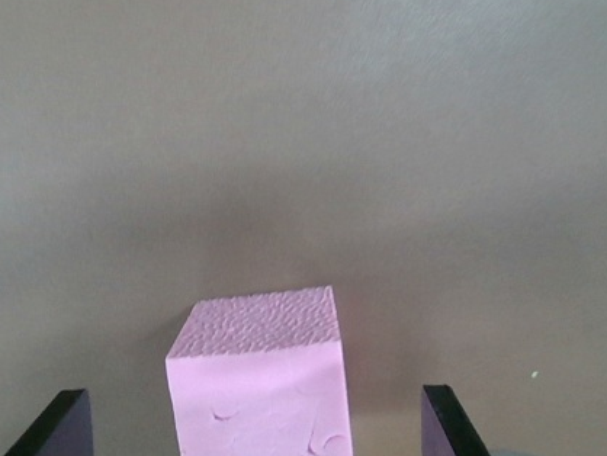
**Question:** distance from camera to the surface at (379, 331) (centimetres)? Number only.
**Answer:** 25.1

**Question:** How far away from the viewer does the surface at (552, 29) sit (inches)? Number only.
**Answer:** 8.9

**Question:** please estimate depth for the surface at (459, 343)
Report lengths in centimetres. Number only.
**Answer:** 25.2

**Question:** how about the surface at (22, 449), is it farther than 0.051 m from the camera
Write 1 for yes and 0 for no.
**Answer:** 1

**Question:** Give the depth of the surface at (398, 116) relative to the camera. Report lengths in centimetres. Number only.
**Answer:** 23.2

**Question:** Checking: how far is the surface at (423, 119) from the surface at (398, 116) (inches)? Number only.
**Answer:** 0.4

